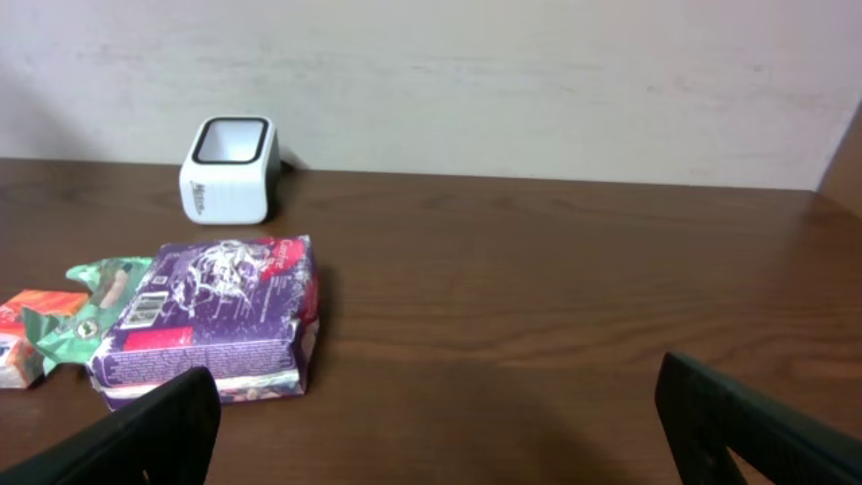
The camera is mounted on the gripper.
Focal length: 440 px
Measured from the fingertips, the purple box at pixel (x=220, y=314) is 216 millimetres away.
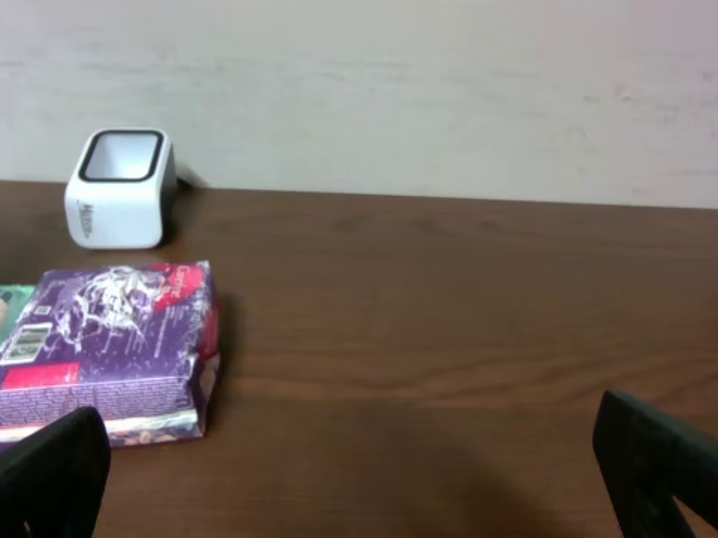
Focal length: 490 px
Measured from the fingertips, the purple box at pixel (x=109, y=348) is 216 millimetres away.
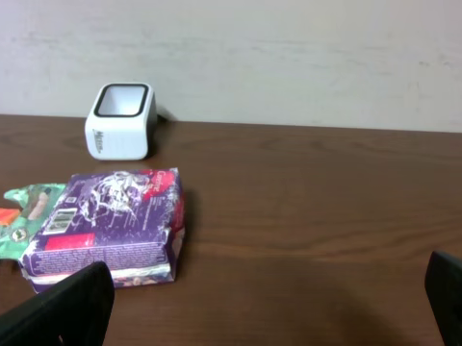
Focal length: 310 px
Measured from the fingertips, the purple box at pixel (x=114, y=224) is 216 millimetres away.
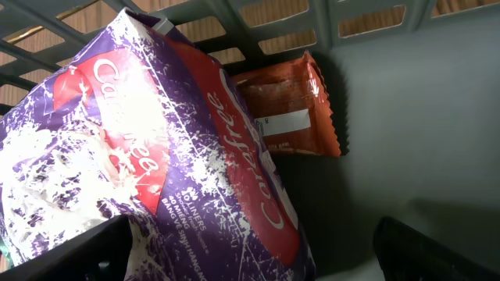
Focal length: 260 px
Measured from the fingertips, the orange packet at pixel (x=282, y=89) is 67 millimetres away.
